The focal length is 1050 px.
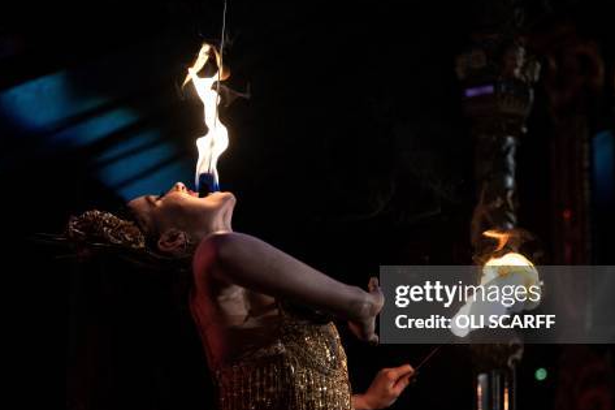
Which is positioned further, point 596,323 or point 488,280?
point 488,280

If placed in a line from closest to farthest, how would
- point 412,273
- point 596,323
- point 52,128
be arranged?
point 596,323
point 52,128
point 412,273

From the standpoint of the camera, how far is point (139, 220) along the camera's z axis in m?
3.32

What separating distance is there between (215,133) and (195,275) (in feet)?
2.04

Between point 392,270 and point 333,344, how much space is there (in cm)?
407

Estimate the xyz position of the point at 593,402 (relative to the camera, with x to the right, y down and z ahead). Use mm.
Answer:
(503, 348, 1845)

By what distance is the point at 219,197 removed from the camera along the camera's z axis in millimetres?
3296

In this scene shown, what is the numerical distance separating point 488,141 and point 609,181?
2107 mm

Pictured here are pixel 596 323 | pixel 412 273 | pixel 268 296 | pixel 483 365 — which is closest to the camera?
pixel 596 323

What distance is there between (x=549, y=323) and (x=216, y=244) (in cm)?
196

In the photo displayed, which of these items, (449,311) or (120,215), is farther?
(449,311)

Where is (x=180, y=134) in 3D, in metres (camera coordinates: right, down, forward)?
(-0.78, -0.43, 6.47)

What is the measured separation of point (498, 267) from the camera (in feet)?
11.1

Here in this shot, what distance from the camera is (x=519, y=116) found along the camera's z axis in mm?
4042

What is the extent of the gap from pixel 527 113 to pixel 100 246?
1.78 metres

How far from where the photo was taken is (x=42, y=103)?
5694mm

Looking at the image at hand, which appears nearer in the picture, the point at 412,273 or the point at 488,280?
the point at 488,280

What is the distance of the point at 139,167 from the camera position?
6.44 metres

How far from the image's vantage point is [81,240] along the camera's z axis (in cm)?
321

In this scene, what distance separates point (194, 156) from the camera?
21.6 ft

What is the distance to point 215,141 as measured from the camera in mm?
3434

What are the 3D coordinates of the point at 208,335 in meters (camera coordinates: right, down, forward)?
(-0.30, 0.40, 3.20)

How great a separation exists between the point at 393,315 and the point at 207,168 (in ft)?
10.5
